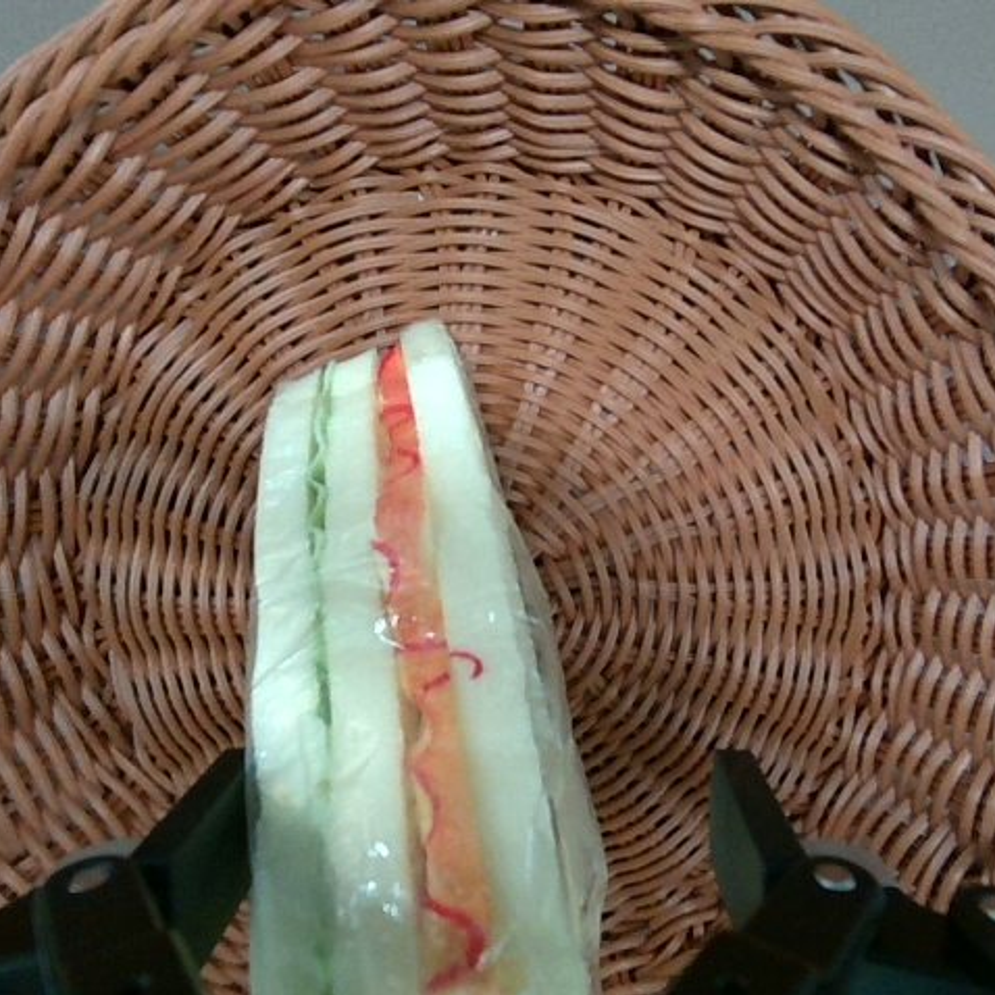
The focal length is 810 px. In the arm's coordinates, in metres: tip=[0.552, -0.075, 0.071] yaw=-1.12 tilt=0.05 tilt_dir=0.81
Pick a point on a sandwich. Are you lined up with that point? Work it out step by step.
Sandwich: at (415, 729)
Spot straight below the gripper: (495, 769)
Gap right in the image ≈ -0.012 m
Gap up in the image ≈ 0.016 m
Image right, in the arm's axes = (cos(yaw), sin(yaw)) = (cos(-1.12), sin(-1.12)) = (0.436, -0.900)
Image up, in the arm's axes = (-sin(yaw), cos(yaw)) = (0.900, 0.436)
Move = gap right × image right + gap up × image up = -0.012 × (0.436, -0.900) + 0.016 × (0.900, 0.436) = (0.009, 0.018) m
New position = tip + move = (0.552, -0.075) + (0.009, 0.018) = (0.561, -0.057) m
Length of the move = √(0.009² + 0.018²) = 0.02012 m
Lined up (within 0.02 m)? 0.02012 ≥ 0.02, so no
